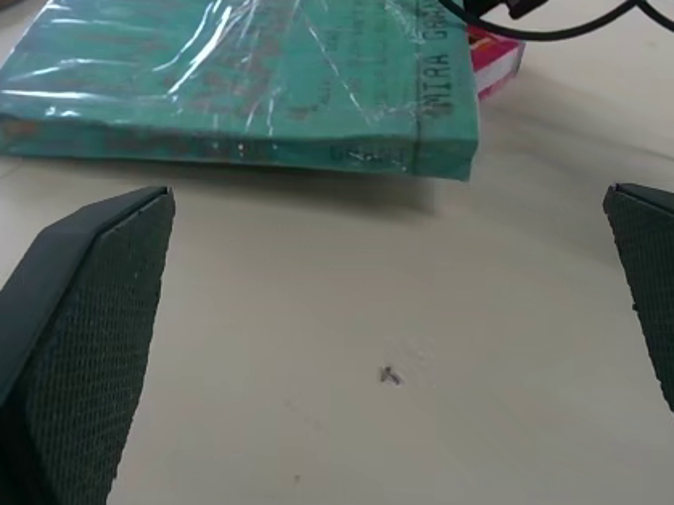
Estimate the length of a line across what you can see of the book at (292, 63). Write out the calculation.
Physical span ≈ 24.4 cm
Edges: (15, 48), (471, 73)
Span in pixels = √((471 − 15)² + (73 − 48)²) = 457 px
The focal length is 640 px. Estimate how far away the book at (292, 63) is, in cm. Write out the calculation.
Depth = focal length × physical span ÷ span in pixels = 640 × 24.4 ÷ 457 = 34.2 cm
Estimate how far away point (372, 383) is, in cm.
22.4
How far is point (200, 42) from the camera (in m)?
0.351
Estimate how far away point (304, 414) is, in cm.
21.2
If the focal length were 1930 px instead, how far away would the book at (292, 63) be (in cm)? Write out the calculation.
Depth = focal length × physical span ÷ span in pixels = 1930 × 24.4 ÷ 457 = 103.0 cm
